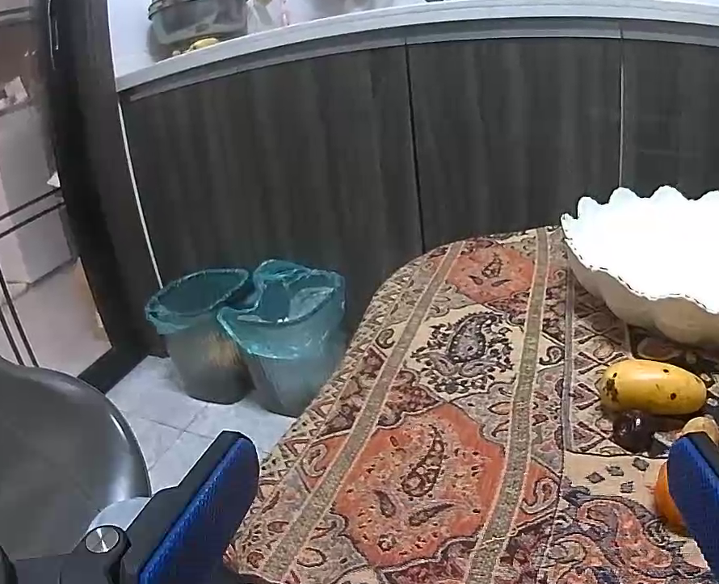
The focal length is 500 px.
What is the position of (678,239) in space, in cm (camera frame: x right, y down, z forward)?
(35.5, -6.1, 47.5)

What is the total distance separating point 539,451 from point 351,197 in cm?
84.4

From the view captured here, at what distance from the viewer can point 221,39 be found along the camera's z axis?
1.229 m

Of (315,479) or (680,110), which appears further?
(680,110)

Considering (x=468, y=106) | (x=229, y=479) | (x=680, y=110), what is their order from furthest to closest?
(x=468, y=106) → (x=680, y=110) → (x=229, y=479)

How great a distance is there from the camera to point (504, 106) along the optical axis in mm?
839

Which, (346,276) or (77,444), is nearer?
(77,444)

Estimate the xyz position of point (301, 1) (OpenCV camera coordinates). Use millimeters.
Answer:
(-235, -949, 1443)

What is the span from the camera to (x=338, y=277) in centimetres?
112.8

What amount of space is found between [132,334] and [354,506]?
1.390 metres

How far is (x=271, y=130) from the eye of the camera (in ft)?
3.481

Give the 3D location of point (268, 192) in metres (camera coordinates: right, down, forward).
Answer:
(-0.217, -0.228, 1.136)

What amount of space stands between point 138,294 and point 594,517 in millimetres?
1416

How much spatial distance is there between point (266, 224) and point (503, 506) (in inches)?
40.12

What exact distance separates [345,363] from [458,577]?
221 mm

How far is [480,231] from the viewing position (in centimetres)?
96.9

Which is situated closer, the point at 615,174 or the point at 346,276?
the point at 615,174

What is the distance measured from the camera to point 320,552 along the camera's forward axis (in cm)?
24.0

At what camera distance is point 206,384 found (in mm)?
1216

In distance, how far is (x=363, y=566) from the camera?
0.746 feet

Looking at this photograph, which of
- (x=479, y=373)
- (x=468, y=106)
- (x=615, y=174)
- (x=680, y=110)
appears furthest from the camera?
(x=468, y=106)

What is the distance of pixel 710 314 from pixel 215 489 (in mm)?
335

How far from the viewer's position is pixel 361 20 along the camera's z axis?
2.809ft
